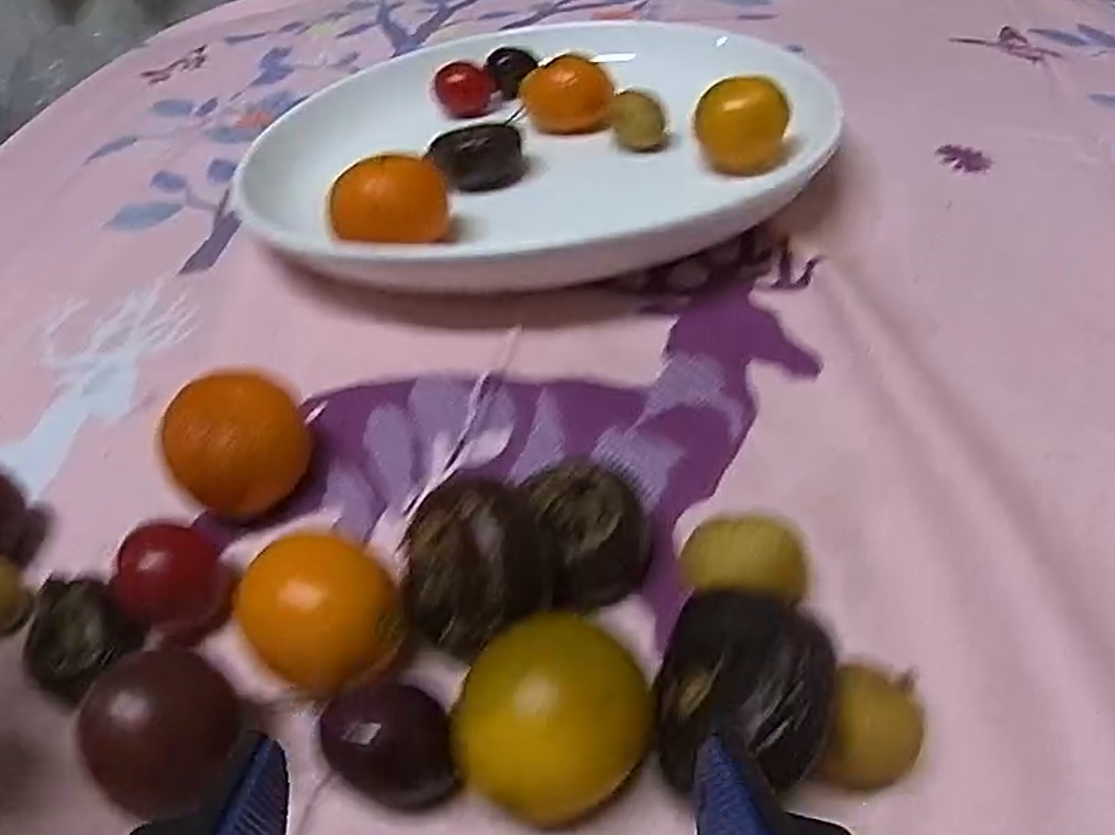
(1) I need the pink deer-print cloth near (1110, 449) at the yellow fruit near (552, 717). Do I move it left or right in the picture?
Solution: left
(2) is a 5.1 centimeters opening between the fingers wide enough for the yellow fruit near (552, 717)?
Solution: Yes.
(3) Tell me if the pink deer-print cloth near (1110, 449) is up or down from the yellow fruit near (552, 717) in this photo.
Solution: up
